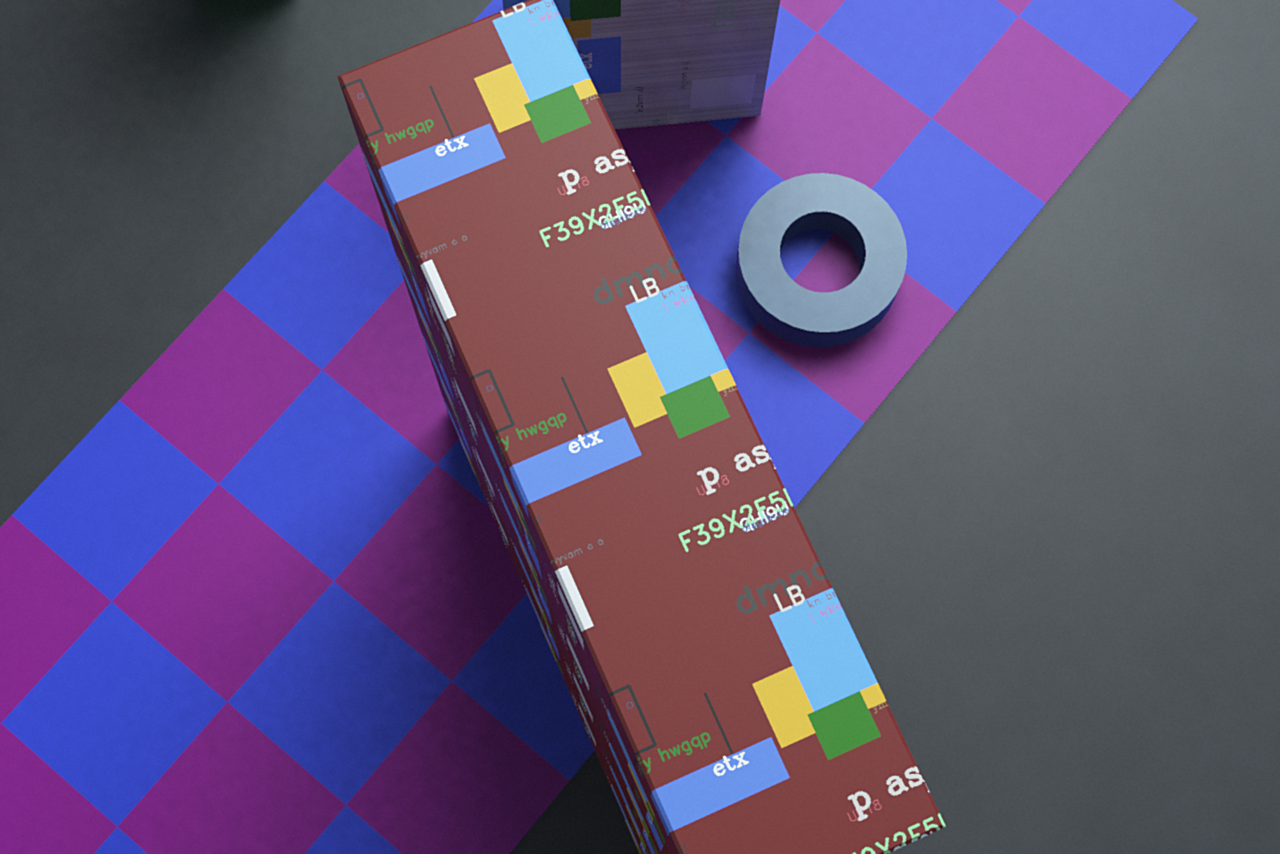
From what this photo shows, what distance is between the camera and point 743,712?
40.0 cm

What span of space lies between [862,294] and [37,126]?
12.74 inches

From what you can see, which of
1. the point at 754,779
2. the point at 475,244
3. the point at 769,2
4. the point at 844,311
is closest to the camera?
the point at 754,779

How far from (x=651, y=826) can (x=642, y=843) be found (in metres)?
0.127

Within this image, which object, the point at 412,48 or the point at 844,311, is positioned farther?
the point at 844,311

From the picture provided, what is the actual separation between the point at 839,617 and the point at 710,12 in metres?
0.311

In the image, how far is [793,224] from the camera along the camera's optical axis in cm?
71.9

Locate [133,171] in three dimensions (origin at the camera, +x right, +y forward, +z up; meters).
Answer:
(-0.195, 0.739, 0.098)

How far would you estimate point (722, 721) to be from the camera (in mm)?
399

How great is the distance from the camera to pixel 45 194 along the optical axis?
28.99 inches

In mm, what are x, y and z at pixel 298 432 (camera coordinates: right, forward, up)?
(-126, 712, -2)

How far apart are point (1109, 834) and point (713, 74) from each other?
1.008ft

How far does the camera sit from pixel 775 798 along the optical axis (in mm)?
395

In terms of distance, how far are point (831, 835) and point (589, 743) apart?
0.976ft

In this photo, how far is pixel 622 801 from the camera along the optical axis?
0.616 meters

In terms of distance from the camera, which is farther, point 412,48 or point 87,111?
point 87,111

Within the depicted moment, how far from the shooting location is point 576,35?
663 millimetres

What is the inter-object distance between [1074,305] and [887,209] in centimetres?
8.1

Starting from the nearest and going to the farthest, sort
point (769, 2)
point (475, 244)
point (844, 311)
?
point (475, 244)
point (769, 2)
point (844, 311)

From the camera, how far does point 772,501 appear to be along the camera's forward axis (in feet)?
1.349

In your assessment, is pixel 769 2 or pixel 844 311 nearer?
pixel 769 2

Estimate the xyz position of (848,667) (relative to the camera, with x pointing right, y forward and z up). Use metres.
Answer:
(0.044, 0.402, -0.050)

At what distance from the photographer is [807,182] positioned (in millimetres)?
719
